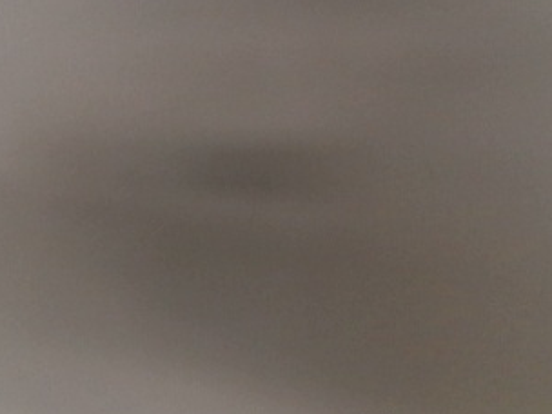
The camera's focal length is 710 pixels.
Operator: Which sits closer to the camera, point [124, 115] or point [180, 371], in this frame?
Robot: point [124, 115]
Operator: Can you tell me whether point [15, 291] or point [280, 44] is closer to the camera?
Robot: point [280, 44]
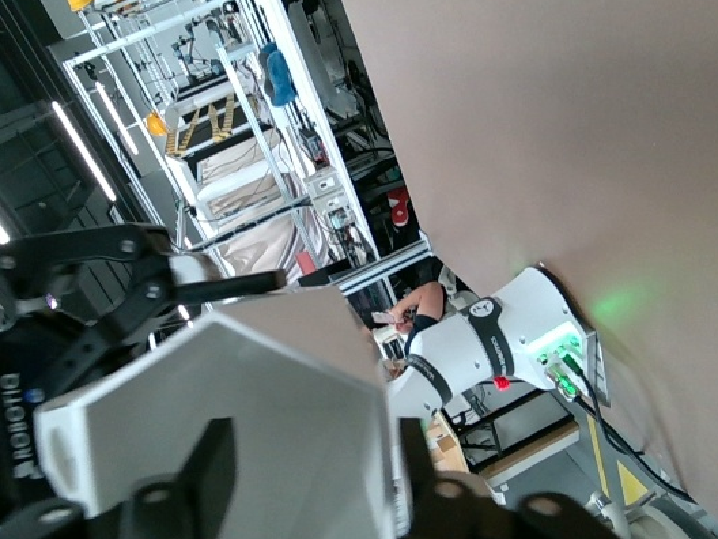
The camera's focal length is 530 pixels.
Operator: Which sits closer to the camera, point [86, 240] or point [599, 183], in this frame?
Robot: point [86, 240]
Operator: Can you tell me whether point [454, 340] or point [565, 25] is closer to the camera?
Robot: point [565, 25]
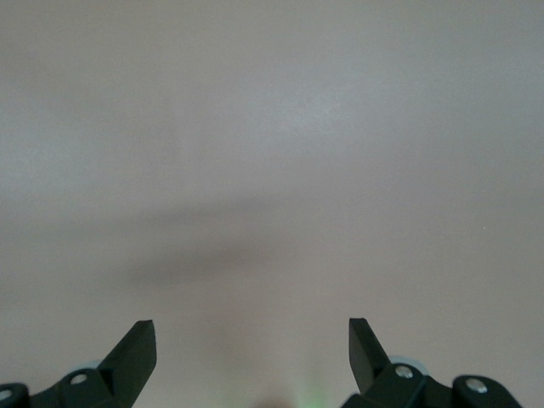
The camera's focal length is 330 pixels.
Operator: Which sits closer to the camera, point [439, 56] or point [518, 346], in this frame?
Robot: point [439, 56]
